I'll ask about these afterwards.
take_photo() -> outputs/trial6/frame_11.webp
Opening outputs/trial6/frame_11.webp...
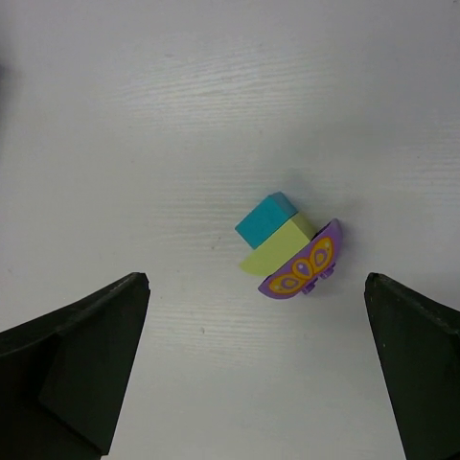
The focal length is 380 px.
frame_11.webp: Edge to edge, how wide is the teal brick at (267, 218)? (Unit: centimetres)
Around 1.9 cm across.

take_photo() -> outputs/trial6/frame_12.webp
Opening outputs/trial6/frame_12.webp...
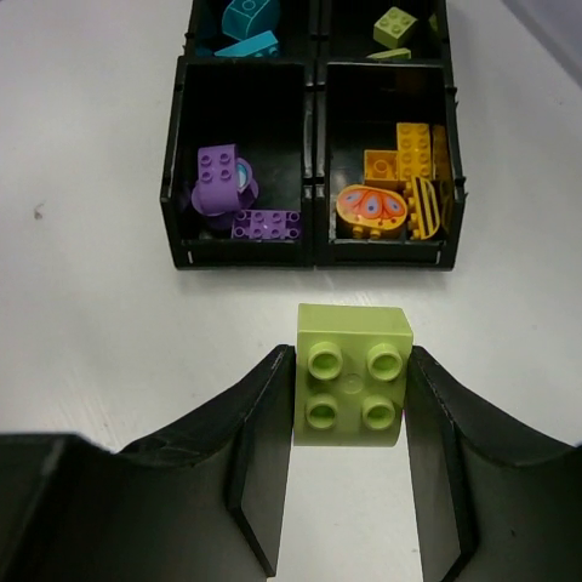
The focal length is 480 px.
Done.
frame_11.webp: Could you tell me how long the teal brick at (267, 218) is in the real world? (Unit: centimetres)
Approximately 4.0 cm.

